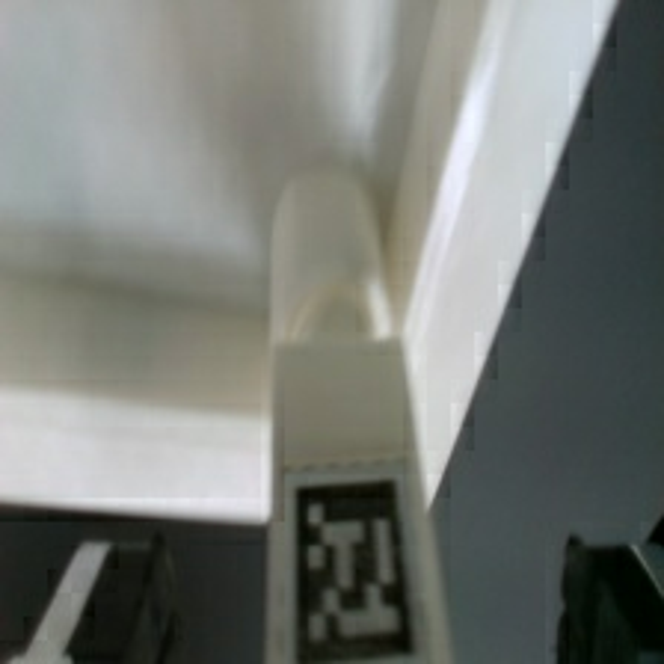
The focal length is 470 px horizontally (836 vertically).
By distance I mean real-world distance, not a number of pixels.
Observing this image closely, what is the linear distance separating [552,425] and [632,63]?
9.1cm

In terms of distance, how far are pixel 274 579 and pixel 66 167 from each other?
9.1 centimetres

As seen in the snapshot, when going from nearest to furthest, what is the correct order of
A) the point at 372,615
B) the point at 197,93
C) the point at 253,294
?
the point at 372,615 < the point at 197,93 < the point at 253,294

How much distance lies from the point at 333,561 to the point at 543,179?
2.84 inches

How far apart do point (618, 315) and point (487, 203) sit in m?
0.094

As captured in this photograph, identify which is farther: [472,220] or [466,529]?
[466,529]

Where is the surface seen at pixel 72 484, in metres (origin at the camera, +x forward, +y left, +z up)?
(0.138, 0.077, -0.026)

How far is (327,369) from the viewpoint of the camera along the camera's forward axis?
0.343 ft

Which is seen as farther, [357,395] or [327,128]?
[327,128]

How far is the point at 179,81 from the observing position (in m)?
0.121

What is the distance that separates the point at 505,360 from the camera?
0.179 meters

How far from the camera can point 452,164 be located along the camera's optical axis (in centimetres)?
10.8

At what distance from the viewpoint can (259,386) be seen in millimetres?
141

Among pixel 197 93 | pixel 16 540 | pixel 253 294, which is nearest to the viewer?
pixel 197 93

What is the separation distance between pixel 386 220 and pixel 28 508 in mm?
153

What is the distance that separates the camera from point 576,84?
10.3 centimetres

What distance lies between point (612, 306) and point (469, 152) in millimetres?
99

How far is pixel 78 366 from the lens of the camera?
0.130 m

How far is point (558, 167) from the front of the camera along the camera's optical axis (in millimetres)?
147

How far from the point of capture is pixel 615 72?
136 millimetres

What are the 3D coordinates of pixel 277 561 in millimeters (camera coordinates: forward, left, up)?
(85, 11, -24)

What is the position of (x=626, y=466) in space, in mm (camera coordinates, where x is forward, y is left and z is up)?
(215, -133, -36)
